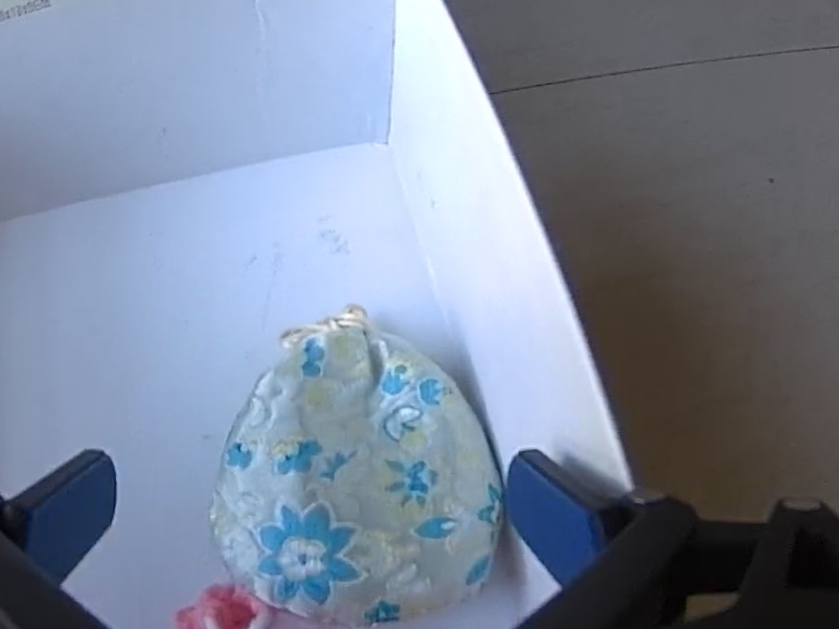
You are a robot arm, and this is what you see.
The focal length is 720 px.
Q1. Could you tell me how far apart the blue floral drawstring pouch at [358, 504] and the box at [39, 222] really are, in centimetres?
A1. 18 centimetres

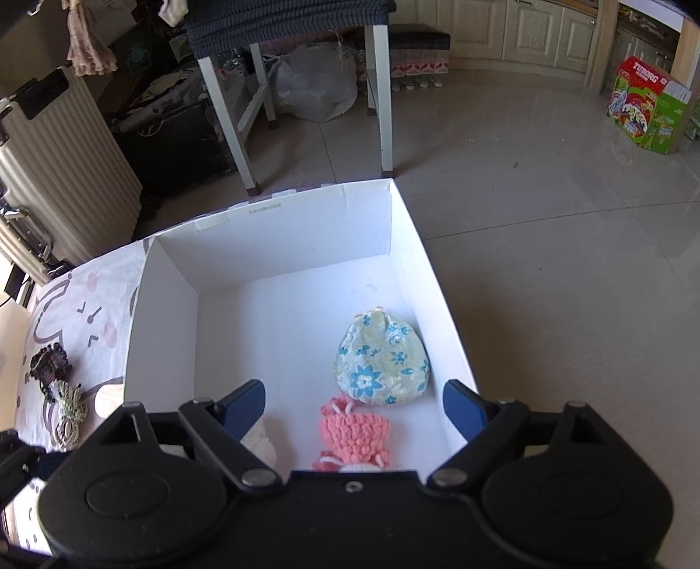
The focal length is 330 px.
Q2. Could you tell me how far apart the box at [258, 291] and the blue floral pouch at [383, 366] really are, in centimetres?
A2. 18 centimetres

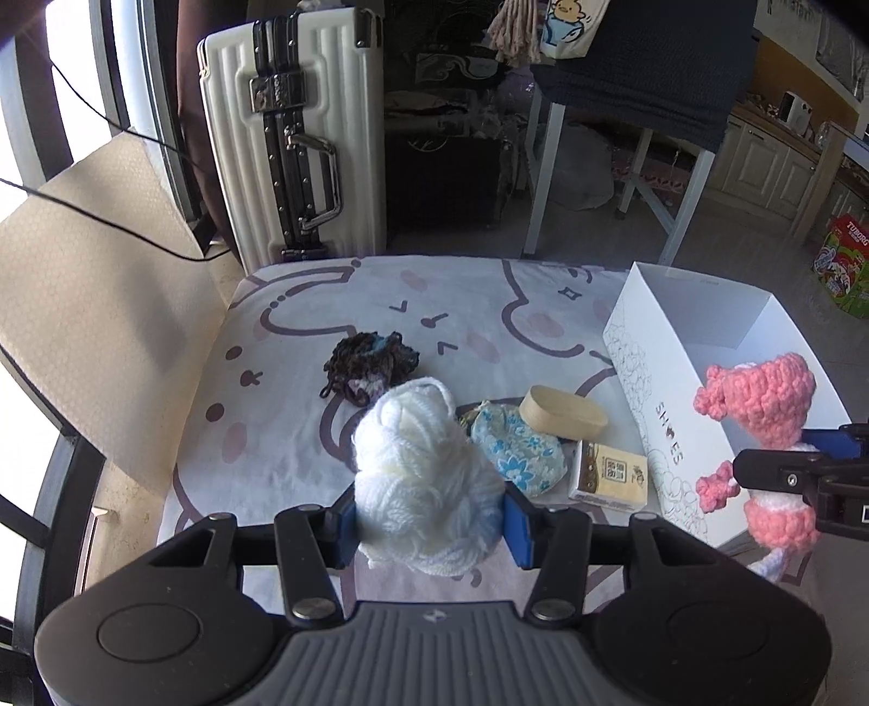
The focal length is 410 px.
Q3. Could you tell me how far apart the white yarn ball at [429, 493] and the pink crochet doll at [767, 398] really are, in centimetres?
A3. 15 centimetres

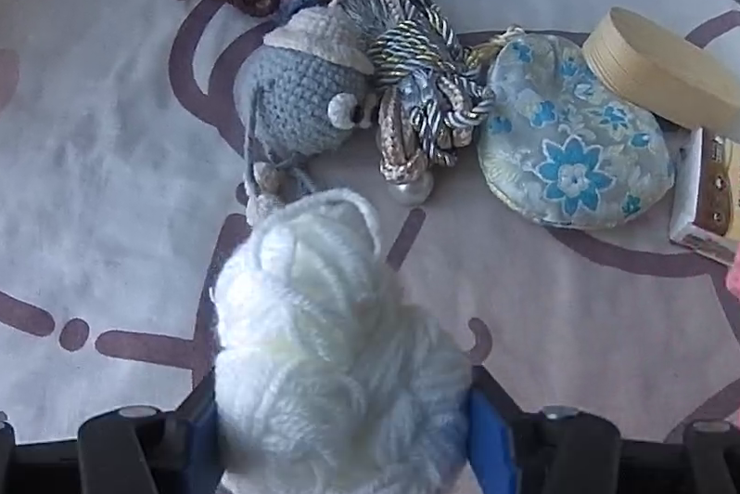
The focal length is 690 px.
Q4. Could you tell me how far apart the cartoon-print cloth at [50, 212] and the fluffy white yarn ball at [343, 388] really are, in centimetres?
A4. 21 centimetres

